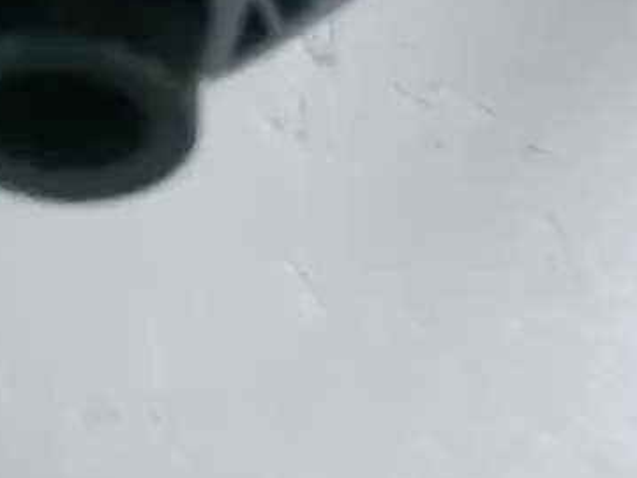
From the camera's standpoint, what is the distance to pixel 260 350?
0.280 metres

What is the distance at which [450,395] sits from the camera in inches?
11.22

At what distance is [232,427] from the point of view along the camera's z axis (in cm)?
28.0

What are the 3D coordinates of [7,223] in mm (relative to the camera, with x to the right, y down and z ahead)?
(-108, -5, 272)

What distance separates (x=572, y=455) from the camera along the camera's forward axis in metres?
0.288

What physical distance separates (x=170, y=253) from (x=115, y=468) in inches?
3.00

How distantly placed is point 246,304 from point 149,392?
0.149 ft

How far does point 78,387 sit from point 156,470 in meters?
0.039

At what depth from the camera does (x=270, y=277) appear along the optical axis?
280mm

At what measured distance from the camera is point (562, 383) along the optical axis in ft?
0.938

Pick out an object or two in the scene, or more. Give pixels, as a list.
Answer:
- black sleeve [62,120]

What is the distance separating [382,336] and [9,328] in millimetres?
129

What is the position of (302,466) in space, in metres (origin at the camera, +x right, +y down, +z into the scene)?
(-0.006, 0.078, 0.282)

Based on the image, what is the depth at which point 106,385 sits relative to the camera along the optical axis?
0.905 ft

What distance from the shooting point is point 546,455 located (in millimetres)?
288
